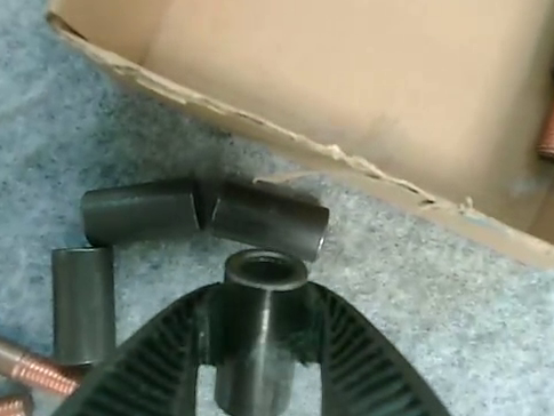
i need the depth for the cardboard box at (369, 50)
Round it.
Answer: Around 17 centimetres.
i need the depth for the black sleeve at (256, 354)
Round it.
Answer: Around 11 centimetres.
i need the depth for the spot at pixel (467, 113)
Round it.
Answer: Around 17 centimetres.
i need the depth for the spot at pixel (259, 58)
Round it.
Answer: Around 18 centimetres.
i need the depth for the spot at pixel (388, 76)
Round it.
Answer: Around 17 centimetres.
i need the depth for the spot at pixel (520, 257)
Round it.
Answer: Around 16 centimetres.
